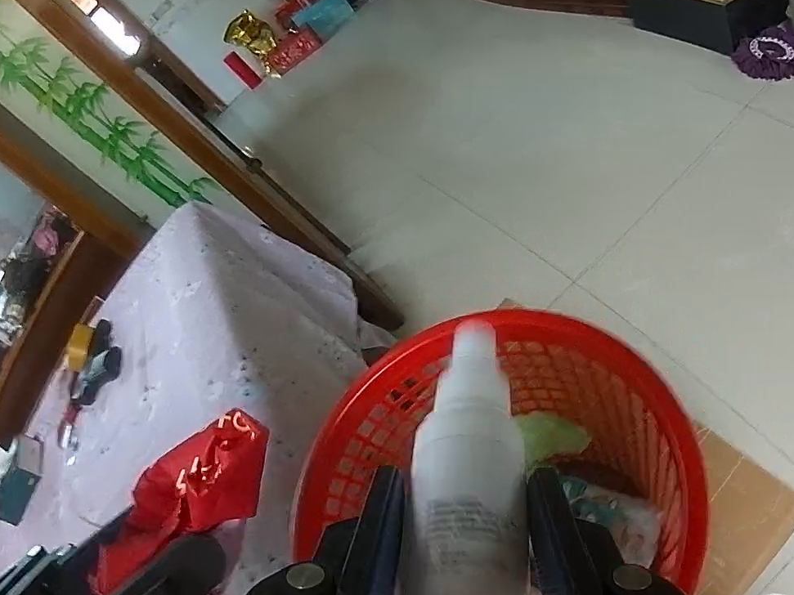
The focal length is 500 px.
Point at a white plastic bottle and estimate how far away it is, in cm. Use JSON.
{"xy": [462, 579], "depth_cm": 10.0}
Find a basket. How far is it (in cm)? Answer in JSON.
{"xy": [562, 365], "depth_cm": 26.1}
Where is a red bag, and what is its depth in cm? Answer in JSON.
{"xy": [204, 484], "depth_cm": 14.3}
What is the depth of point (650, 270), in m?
1.129
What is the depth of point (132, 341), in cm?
56.7
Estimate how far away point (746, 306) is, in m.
0.973
